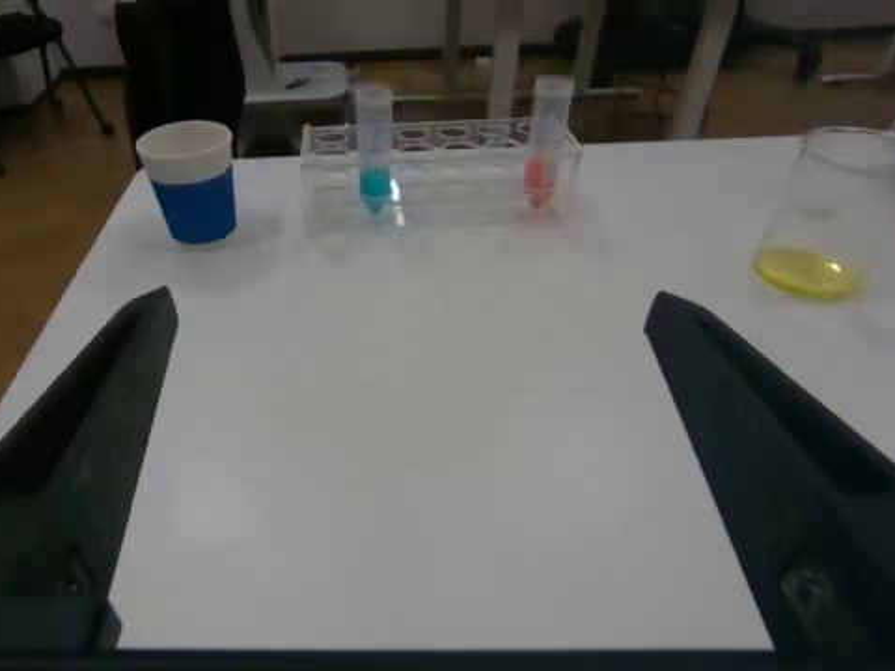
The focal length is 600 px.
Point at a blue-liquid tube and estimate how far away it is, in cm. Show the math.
Location: (371, 95)
Endpoints: (373, 84), (373, 213)
Size in pixels = 213 − 84 = 129 px
Physical size ≈ 10.7 cm
Distance = focal length × physical size ÷ size in pixels = 600 × 10.7 ÷ 129 = 49.8 cm
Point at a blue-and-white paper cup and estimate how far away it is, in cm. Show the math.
Location: (181, 148)
Endpoints: (182, 121), (190, 242)
Size in pixels = √((190 − 182)² + (242 − 121)²) = 121 px
Physical size ≈ 10.4 cm
Distance = focal length × physical size ÷ size in pixels = 600 × 10.4 ÷ 121 = 51.6 cm
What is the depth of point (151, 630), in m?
0.285
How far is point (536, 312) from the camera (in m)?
0.455
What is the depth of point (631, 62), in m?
3.045
